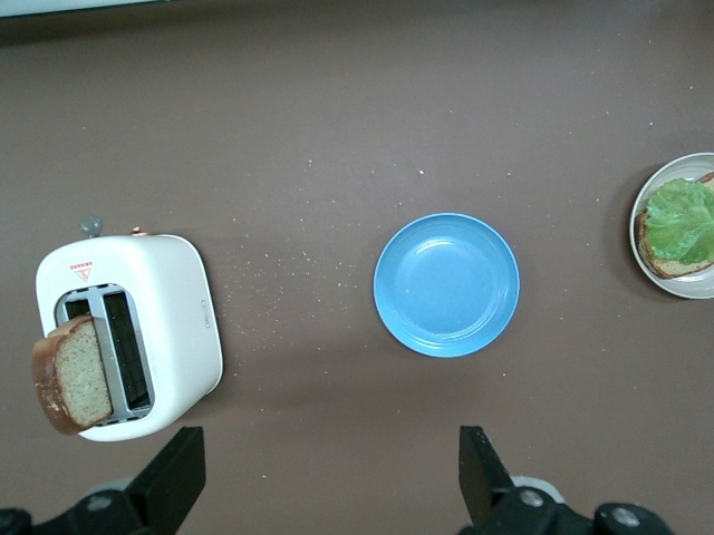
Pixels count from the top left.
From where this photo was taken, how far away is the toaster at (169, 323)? 47.3 centimeters
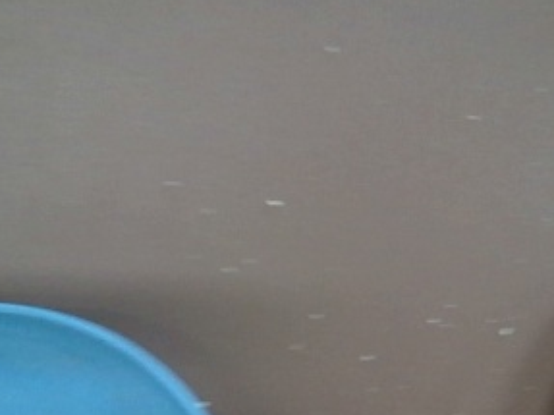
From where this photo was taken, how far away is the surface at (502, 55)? 35.2 centimeters
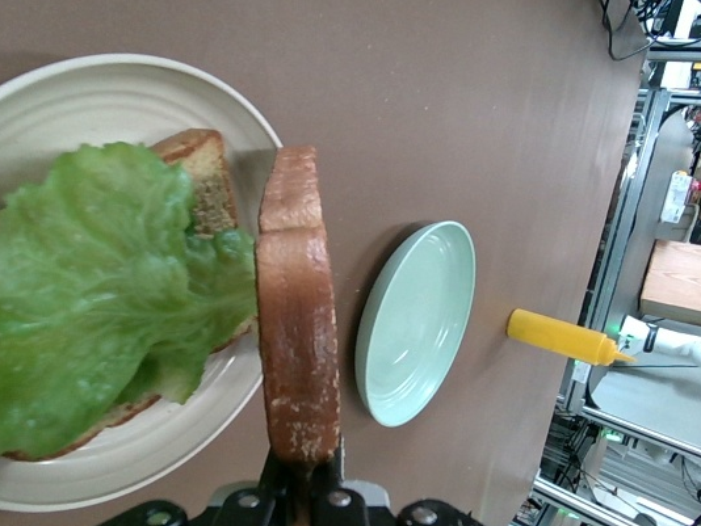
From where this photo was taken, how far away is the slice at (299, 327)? 12.7 centimeters
